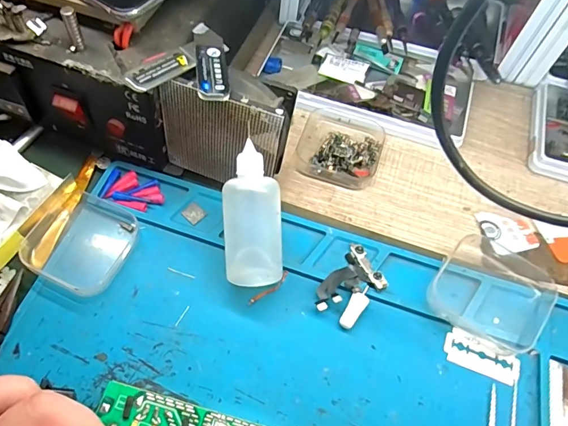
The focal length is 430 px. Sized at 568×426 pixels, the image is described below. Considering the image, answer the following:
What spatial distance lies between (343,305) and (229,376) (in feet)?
0.274

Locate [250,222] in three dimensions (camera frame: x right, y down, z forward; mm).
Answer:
(-21, 5, 256)

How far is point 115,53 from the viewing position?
25.9cm

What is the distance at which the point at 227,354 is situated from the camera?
0.255m

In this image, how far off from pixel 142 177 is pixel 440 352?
0.231 m

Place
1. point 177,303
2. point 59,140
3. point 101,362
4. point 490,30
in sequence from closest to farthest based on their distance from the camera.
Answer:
point 101,362, point 177,303, point 59,140, point 490,30

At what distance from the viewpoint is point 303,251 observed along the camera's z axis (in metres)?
0.295

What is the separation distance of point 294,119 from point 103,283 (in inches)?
8.02

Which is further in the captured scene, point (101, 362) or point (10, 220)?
point (10, 220)

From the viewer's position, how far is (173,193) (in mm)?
307

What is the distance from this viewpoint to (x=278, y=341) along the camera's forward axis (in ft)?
0.867

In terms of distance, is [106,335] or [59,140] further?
[59,140]

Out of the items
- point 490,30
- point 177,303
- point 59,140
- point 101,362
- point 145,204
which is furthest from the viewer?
point 490,30

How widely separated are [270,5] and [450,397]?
14.52 inches

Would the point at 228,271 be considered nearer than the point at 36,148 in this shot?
Yes

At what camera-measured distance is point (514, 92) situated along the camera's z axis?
40.9cm

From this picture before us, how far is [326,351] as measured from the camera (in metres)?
0.264

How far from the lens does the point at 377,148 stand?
13.37 inches

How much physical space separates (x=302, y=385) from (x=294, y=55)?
290 millimetres

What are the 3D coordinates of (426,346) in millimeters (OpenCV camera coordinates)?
(86, 82, 273)

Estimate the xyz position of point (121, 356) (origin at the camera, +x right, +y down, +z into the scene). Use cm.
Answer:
(-9.7, 8.6, 24.7)

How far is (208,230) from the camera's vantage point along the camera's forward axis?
29.6cm

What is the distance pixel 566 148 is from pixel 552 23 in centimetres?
9.7
